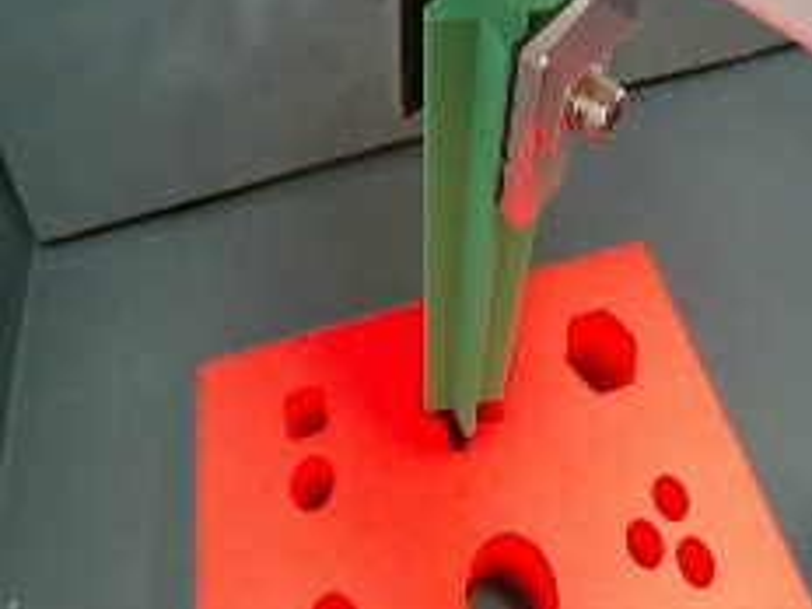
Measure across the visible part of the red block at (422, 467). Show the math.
True size ≈ 23.4 cm
Endpoints: (201, 467), (747, 467)
Size in the image = 747 - 201 = 546 px
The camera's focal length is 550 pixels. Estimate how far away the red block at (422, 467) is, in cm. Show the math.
Distance from the camera = focal length · true size / size in the image = 550 · 23.4 / 546 = 23.6 cm
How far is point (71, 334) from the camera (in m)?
0.318
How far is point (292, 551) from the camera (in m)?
0.216
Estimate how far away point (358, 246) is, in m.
0.351
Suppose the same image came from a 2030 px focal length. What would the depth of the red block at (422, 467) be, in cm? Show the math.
Distance from the camera = focal length · true size / size in the image = 2030 · 23.4 / 546 = 87.0 cm
